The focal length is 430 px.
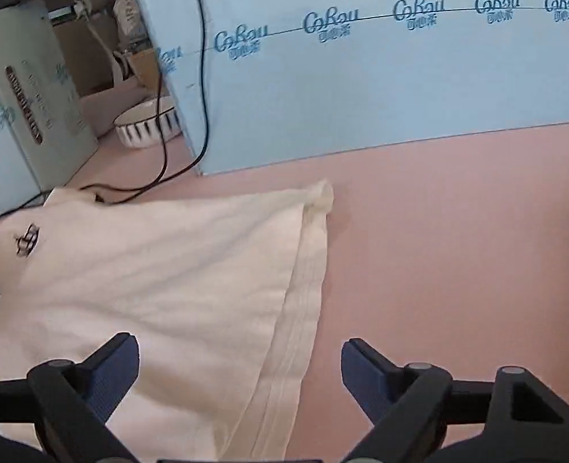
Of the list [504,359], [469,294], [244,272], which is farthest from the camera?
[244,272]

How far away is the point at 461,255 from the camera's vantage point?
287mm

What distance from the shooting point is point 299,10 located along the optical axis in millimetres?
357

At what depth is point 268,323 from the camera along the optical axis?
0.27 meters

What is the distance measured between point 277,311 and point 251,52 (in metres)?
0.24

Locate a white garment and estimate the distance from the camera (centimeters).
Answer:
(155, 271), 34.6 centimeters

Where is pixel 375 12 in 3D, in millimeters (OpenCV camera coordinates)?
(88, -203, 356)

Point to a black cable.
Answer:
[200,7]

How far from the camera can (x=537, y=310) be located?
0.757 feet

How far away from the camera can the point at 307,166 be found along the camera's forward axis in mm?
442

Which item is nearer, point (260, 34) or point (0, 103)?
point (260, 34)

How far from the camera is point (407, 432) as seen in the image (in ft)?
0.22

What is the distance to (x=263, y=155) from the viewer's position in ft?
1.47

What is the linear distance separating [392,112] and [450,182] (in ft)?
0.32

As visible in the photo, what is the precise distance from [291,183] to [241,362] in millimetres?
215

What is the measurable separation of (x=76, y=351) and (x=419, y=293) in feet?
0.79

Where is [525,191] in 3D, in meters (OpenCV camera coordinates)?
(0.211, -0.035, 0.332)

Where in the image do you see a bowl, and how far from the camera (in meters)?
(147,125), 0.556 meters

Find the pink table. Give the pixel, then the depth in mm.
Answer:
(469, 236), 301 mm

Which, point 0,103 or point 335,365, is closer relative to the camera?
point 335,365

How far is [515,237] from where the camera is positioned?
0.29 meters
